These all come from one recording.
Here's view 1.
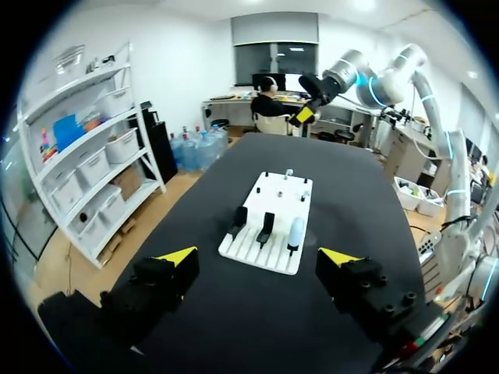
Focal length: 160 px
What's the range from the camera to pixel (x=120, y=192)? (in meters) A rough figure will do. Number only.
1.1
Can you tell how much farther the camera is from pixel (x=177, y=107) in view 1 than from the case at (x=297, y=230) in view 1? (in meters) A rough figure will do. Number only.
1.7
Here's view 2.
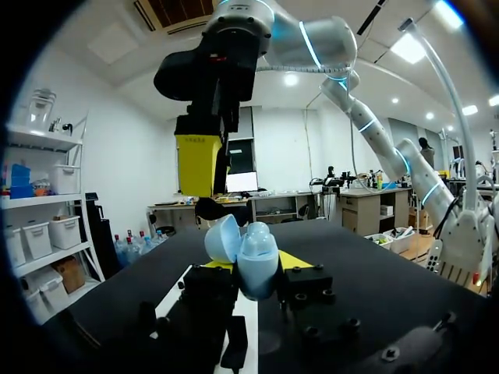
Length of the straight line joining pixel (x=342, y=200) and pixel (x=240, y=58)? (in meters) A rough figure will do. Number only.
2.0
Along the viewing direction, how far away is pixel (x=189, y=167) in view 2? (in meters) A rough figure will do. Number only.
0.1
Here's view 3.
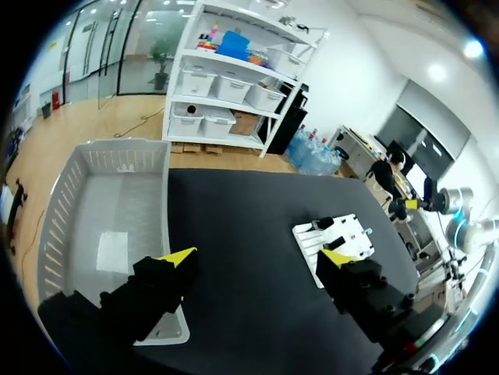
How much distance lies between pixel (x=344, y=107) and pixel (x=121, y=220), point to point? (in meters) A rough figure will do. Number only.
2.9
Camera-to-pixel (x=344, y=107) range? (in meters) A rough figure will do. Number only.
2.2
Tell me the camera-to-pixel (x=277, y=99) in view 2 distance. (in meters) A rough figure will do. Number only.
2.7
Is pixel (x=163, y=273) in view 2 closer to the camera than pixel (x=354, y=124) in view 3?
yes
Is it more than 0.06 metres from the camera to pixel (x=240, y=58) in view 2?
yes
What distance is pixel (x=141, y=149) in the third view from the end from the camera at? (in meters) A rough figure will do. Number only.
1.3
